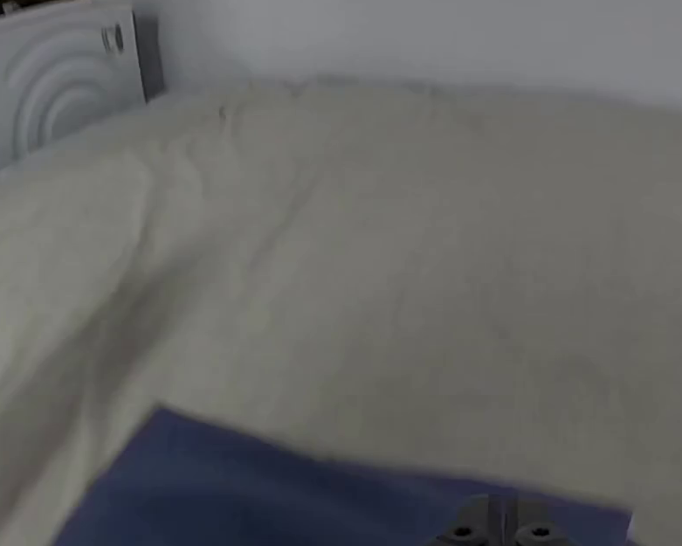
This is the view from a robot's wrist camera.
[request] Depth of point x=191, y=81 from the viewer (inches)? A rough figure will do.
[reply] 60 in
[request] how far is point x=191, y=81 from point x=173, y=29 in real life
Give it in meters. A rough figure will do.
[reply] 0.19 m
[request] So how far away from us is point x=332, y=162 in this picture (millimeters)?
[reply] 600 mm
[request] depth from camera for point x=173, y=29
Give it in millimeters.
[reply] 1465 mm
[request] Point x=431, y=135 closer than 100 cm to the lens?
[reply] Yes
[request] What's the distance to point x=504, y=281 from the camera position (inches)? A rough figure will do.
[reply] 13 in
